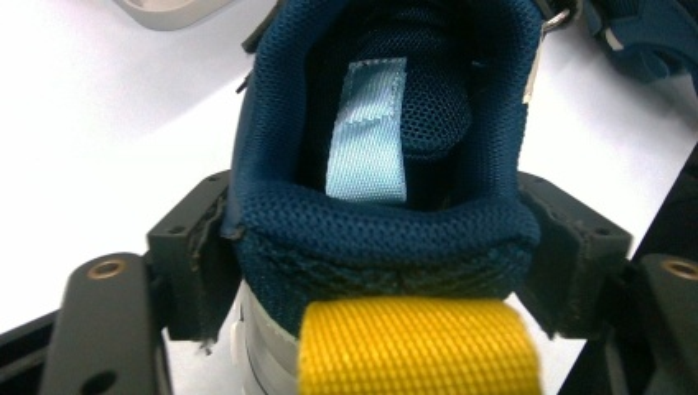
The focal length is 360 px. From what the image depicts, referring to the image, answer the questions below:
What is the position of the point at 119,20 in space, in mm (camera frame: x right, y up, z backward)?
(-127, 98, -196)

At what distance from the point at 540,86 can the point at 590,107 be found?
0.093ft

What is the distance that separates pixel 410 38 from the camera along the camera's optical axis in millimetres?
73

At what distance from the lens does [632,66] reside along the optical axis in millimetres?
196

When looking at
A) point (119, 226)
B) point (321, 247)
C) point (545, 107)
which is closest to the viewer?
point (321, 247)

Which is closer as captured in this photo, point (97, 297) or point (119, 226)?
point (97, 297)

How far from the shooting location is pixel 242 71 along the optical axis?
18.8 cm

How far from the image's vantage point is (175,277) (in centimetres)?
7.1

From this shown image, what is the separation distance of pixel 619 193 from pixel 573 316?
0.13 metres

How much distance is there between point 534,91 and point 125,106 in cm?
21.2

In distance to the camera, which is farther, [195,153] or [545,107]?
[545,107]

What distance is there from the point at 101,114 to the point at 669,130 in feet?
0.95

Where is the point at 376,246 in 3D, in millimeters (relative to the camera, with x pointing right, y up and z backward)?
(5, -8, -60)

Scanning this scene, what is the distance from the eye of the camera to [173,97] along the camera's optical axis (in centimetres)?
17.8

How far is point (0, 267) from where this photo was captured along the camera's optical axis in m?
0.14

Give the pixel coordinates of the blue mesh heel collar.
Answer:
[379, 239]

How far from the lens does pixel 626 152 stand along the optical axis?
0.596 ft

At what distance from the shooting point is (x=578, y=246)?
7.0 cm
